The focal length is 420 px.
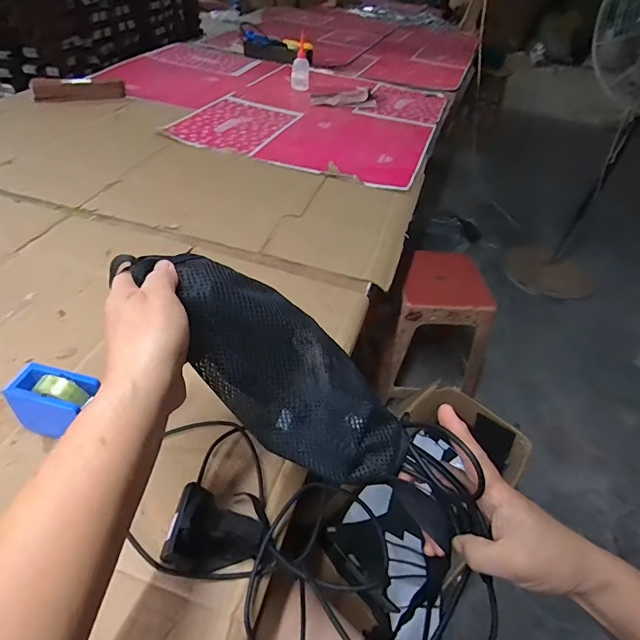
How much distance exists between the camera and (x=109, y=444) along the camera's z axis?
8.82 inches

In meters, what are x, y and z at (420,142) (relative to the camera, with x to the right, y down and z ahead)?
(0.297, -0.525, 1.239)

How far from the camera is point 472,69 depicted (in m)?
2.069

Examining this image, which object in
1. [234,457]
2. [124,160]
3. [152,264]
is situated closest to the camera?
[152,264]

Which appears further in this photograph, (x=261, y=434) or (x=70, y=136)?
(x=70, y=136)

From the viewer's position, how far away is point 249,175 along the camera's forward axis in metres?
0.989

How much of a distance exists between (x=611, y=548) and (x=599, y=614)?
1.045m

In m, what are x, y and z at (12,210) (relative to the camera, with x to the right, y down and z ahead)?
(-0.596, -0.211, 0.811)

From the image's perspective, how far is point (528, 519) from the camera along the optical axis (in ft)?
1.047

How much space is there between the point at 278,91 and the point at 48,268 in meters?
1.116

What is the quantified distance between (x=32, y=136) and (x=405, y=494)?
1.255m

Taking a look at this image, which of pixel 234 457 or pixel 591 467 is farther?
pixel 591 467

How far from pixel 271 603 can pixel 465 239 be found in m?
1.724

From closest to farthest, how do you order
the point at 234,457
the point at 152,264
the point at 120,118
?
the point at 152,264 < the point at 234,457 < the point at 120,118

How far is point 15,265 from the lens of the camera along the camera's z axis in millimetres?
697

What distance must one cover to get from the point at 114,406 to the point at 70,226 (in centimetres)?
69.6

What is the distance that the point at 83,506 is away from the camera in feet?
0.678

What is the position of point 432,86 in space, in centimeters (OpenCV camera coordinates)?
(44.5, -92.7, 166.0)

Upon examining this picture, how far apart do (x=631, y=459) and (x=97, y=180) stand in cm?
168.4

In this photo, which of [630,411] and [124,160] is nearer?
[124,160]

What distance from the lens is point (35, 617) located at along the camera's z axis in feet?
0.585

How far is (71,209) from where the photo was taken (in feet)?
2.721

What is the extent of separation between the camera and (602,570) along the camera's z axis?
12.09 inches
